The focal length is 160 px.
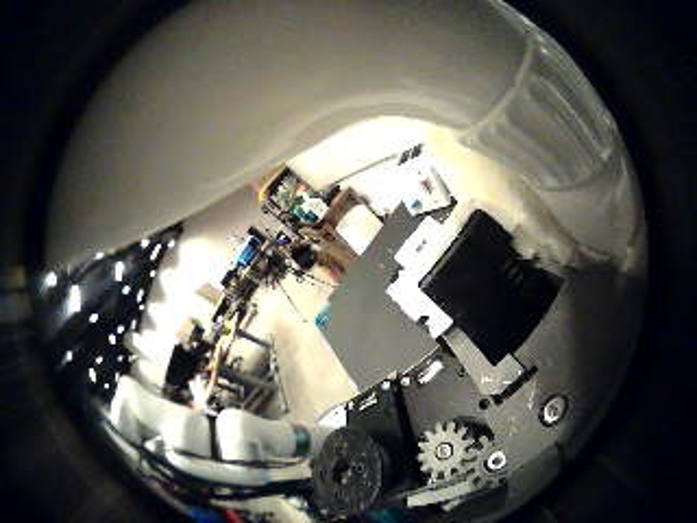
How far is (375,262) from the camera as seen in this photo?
0.60 m

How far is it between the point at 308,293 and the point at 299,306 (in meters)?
0.24

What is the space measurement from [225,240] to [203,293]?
5.712 feet

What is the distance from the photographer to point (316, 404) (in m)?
1.16

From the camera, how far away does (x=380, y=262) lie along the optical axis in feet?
1.93

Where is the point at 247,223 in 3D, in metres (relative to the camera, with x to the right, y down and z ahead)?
(-3.138, -1.085, 4.646)

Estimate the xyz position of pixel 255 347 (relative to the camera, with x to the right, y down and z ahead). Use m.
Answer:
(-1.675, 1.637, 2.560)

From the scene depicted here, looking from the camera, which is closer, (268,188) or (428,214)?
(428,214)

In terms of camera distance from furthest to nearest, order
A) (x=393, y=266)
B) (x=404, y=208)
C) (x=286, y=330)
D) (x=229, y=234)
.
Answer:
1. (x=229, y=234)
2. (x=286, y=330)
3. (x=404, y=208)
4. (x=393, y=266)

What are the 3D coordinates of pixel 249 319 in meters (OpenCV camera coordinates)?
(-2.535, 1.582, 3.749)

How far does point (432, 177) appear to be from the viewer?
0.45 m

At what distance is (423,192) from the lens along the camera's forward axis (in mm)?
512

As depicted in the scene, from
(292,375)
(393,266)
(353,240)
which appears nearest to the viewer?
(393,266)

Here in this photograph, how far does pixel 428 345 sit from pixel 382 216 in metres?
1.30

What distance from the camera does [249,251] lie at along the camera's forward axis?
13.109ft

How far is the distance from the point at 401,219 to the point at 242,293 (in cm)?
524.0

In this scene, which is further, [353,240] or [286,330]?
[286,330]

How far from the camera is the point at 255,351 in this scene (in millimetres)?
2465

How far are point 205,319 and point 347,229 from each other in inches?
222.43

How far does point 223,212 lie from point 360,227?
5.21 metres

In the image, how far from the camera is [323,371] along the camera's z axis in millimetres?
1379

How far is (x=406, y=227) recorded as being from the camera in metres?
0.60
